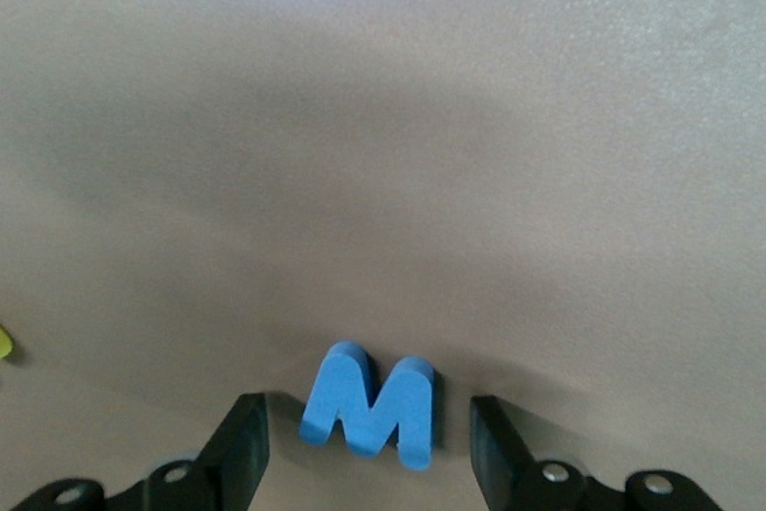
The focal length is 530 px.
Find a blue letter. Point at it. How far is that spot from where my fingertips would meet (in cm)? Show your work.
Where the fingertips would meet: pixel (370, 414), depth ~ 16.4 cm
Blue letter: pixel (342, 396), depth ~ 14.4 cm
Forward = object depth - fingertip depth = 14.4 - 16.4 = -2.0 cm
Right of the fingertips ~ -0.6 cm
Down from the fingertips ~ -1.2 cm
Straight-line distance = sqrt(forward**2 + right**2 + down**2) = sqrt((-2.0)**2 + (-0.6)**2 + (-1.2)**2) = 2.4 cm
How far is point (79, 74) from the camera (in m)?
0.14
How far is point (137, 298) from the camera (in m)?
0.15
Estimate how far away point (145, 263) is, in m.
0.15
